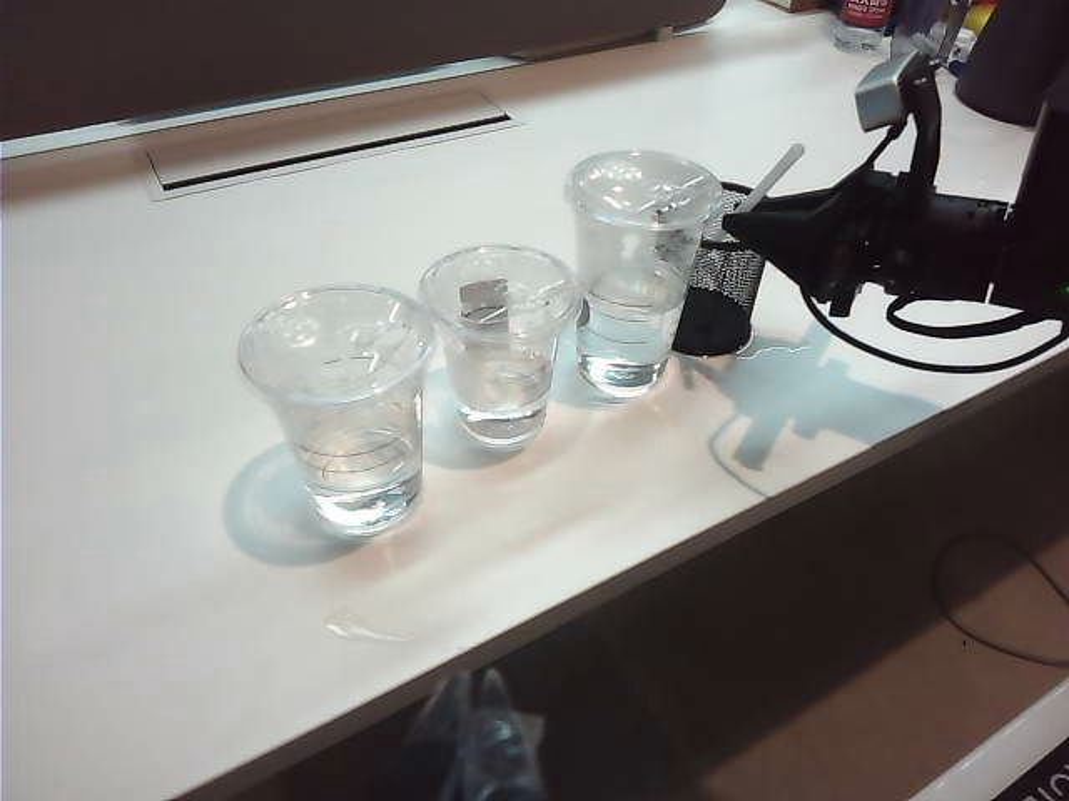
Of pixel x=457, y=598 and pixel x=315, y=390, pixel x=315, y=390 is higher.
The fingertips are two hundred seventy-five millimetres off the table.
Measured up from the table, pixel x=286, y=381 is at one hundred twenty-one millimetres.
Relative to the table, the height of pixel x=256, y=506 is zero millimetres.
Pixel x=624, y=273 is one hundred seven millimetres above the table.
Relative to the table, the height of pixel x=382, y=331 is one hundred twenty-two millimetres.
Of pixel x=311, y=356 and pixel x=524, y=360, pixel x=524, y=360 is lower.
